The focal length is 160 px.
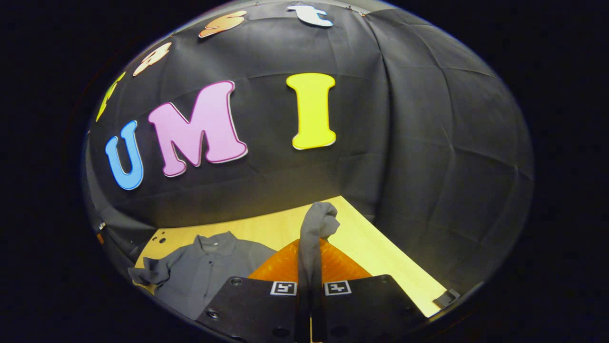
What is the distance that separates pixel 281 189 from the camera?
0.60 metres

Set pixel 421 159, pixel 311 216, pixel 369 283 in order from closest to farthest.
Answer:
pixel 369 283, pixel 311 216, pixel 421 159

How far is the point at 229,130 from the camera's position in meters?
0.43

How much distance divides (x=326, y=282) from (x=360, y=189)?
66.5cm

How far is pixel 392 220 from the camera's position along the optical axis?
61.7 centimetres

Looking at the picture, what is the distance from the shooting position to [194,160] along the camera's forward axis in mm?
427

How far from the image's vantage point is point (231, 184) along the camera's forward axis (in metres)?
0.52

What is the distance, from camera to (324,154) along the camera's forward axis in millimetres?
573

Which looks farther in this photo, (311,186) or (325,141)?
(311,186)

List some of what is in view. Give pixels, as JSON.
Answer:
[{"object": "small dark clip", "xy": [446, 299]}]

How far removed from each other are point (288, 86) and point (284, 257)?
51.8 cm

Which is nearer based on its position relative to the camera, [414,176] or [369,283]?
[369,283]

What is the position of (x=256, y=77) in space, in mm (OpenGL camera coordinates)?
(-160, 362, -381)

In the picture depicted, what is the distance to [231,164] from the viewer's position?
484 mm

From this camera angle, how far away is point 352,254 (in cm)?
36.0

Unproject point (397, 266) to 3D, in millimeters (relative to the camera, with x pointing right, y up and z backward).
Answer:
(231, -258, -268)

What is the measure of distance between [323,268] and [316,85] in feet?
1.82

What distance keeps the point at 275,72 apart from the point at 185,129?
37.0 cm
